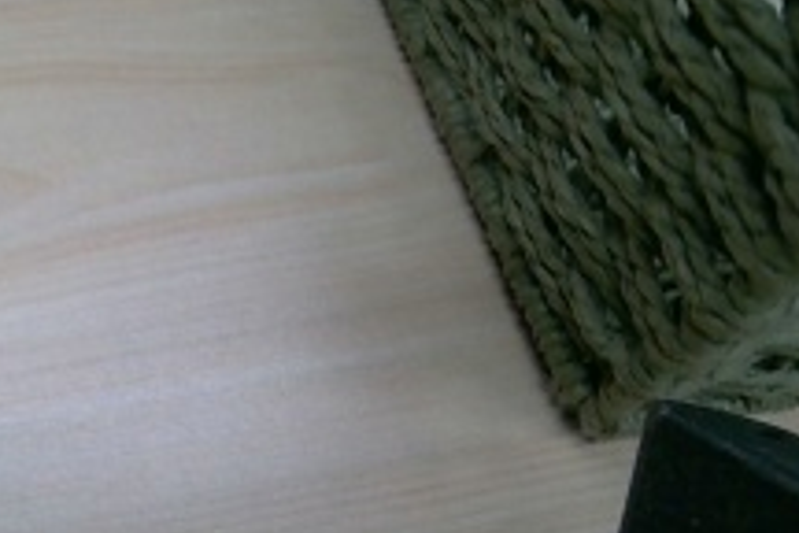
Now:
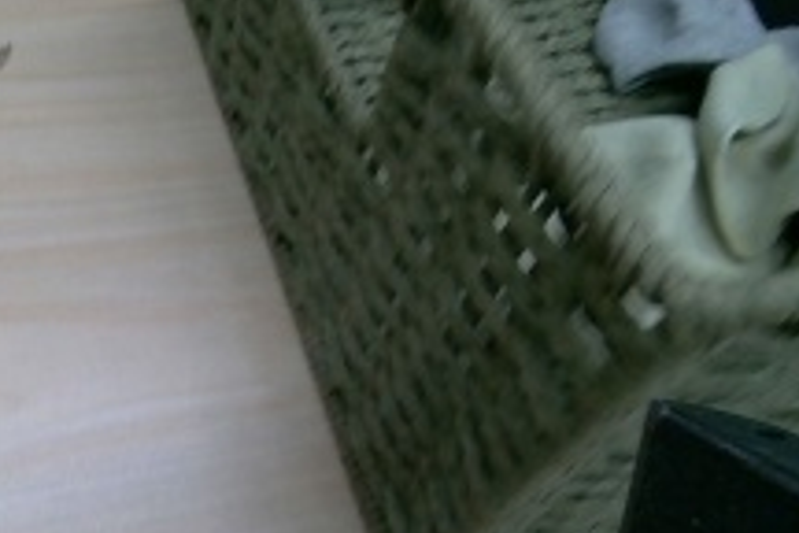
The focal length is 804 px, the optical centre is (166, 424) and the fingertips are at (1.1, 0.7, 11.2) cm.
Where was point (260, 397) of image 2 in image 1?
[370, 176]
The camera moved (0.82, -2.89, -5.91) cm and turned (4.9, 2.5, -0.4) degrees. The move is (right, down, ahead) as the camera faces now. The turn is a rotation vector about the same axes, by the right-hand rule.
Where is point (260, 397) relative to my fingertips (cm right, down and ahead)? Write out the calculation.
Same point in image 1: (370, 176)
Lens distortion: small
Without the rotation = (370, 176) rotated by (-4.9, -2.5, 0.4) degrees = (330, 253)
Disparity in y = 253 − 397 = -144 px
Pixels from centre = 253 − 424 = -171 px
Depth = (focal length × move down − pixels from centre × move ahead) ÷ disparity = (804 × (-2.89) − (-171) × (-5.91)) ÷ (-144) = (-2323.56 − 1010.61) ÷ (-144) = -3334.17 ÷ (-144) = 23.2 cm
Right of the camera = (x − centre x) × depth ÷ focal length = (260 − 166) × 23.2 ÷ 804 = 2.7 cm
Down from the camera = (y − centre y) × depth ÷ focal length = (397 − 424) × 23.2 ÷ 804 = -0.8 cm
From the fingertips = (right, down, depth) − fingertips = (2.7, -0.8, 23.2) − (1.1, 0.7, 11.2) = (1.6, -1.5, 12.0) cm
Between the fingers? no
